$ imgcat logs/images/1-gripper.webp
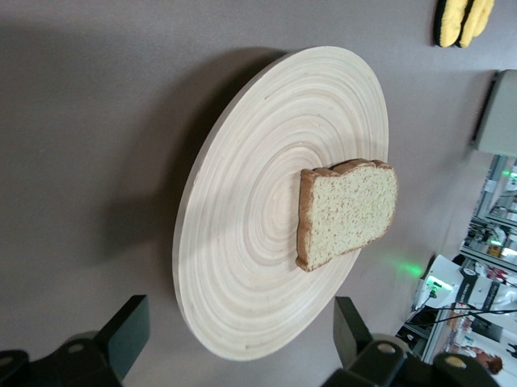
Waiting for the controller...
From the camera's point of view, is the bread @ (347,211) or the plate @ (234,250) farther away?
The bread

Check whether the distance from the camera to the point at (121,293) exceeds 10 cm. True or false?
True

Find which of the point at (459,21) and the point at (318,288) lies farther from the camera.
The point at (459,21)

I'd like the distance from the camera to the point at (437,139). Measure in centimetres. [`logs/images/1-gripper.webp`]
69.5 cm

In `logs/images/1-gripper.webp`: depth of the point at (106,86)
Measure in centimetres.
17.5 cm

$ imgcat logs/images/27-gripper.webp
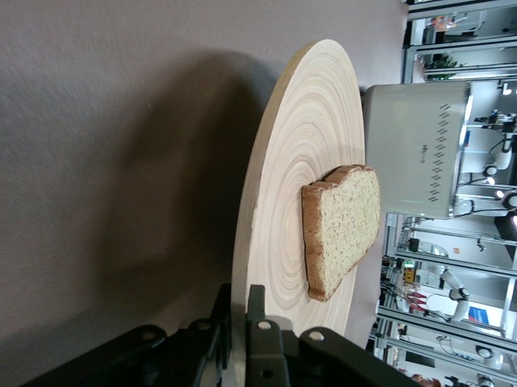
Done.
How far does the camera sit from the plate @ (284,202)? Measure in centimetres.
23.4 cm

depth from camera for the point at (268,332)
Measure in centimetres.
11.5 cm

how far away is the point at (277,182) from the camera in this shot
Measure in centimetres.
22.0 cm

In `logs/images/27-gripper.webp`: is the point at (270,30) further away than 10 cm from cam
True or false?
True

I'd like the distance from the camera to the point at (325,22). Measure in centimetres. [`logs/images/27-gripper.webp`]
36.9 cm

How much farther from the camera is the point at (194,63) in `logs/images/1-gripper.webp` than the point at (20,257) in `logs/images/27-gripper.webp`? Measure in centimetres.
10.0 cm

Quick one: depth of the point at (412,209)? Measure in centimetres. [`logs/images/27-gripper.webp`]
58.6 cm

